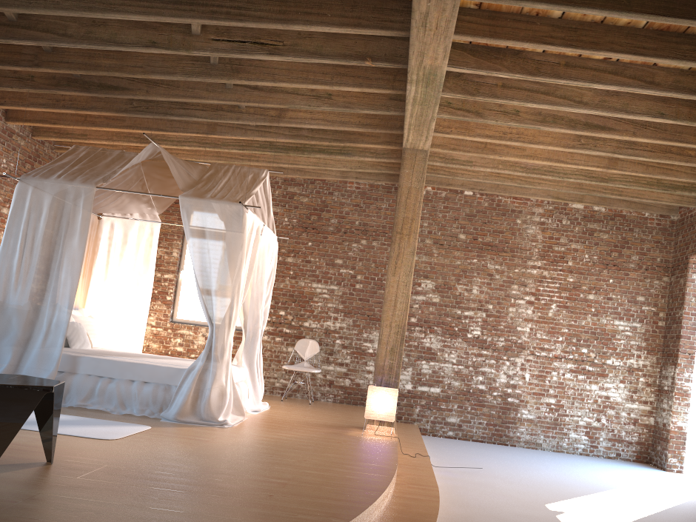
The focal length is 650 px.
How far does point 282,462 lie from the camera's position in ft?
15.4

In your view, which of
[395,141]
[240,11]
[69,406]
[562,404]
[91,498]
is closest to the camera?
[91,498]

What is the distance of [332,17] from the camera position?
17.3 feet

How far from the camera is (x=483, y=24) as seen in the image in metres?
5.19

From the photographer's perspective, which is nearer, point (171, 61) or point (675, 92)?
point (675, 92)

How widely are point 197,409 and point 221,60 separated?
3335mm

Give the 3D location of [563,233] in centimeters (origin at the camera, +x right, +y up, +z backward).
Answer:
(322, 41, -966)

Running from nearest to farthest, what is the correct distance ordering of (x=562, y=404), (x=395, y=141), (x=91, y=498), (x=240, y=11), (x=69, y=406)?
(x=91, y=498) < (x=240, y=11) < (x=69, y=406) < (x=395, y=141) < (x=562, y=404)

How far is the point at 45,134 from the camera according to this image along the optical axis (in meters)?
9.05

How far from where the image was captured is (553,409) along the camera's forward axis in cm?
934

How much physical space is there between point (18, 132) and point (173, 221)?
2.31 meters

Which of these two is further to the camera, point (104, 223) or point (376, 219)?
point (376, 219)

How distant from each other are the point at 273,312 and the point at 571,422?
471cm

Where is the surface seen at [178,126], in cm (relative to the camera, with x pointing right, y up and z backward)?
(-209, 163, -833)

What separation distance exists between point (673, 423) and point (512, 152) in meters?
4.40

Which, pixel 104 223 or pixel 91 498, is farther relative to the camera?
pixel 104 223

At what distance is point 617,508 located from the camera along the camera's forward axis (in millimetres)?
5823

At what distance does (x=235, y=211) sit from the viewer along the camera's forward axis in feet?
20.9

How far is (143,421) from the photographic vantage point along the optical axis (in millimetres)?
5816

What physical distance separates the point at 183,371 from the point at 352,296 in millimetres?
3898

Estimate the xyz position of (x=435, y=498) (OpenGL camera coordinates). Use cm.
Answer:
(66, -179, -476)

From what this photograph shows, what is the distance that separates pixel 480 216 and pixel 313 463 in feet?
19.3

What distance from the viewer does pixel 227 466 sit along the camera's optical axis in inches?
171
